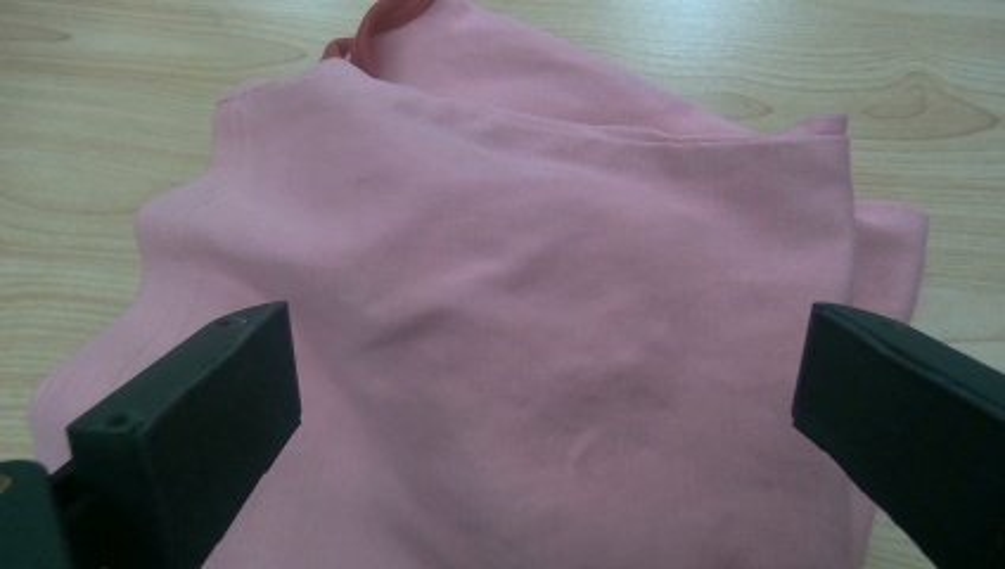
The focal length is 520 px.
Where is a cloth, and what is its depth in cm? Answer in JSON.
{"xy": [534, 309], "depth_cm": 11.8}
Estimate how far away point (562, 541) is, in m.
0.106
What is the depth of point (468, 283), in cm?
11.8
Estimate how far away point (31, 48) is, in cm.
20.0
